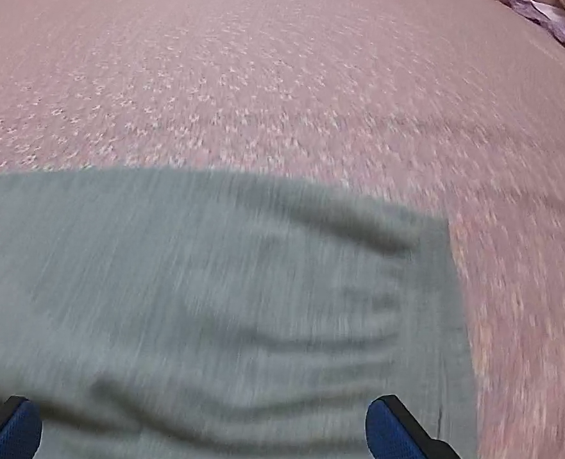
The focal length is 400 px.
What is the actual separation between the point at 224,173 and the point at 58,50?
1.177 ft

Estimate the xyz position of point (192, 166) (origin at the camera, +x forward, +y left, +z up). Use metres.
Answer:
(0.268, 0.061, 0.044)

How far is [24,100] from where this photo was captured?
0.35 m

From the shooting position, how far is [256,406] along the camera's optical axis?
16.8cm

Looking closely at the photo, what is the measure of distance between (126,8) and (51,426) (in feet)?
1.97

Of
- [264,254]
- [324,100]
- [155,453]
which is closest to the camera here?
[155,453]

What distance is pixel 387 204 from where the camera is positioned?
0.25 meters

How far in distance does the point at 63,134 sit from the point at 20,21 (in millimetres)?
520

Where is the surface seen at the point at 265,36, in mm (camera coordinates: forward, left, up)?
(415, 10, 220)

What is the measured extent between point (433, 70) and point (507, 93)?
3.57 inches

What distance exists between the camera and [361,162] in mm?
278

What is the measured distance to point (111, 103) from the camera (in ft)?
1.06

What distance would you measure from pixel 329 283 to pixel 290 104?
0.17 m

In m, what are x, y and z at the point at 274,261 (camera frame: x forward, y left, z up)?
(0.222, 0.005, -0.018)

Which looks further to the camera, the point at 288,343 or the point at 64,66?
the point at 64,66

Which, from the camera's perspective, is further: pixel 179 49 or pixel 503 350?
pixel 179 49

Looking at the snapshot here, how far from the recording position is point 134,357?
0.574 feet

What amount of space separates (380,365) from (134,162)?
8.31 inches

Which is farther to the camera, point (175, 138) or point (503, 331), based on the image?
point (175, 138)

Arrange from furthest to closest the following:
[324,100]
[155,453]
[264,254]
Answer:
[324,100] > [264,254] > [155,453]

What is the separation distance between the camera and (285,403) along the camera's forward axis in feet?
0.56

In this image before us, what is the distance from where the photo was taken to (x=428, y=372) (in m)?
0.18

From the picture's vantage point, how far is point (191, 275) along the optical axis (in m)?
0.21
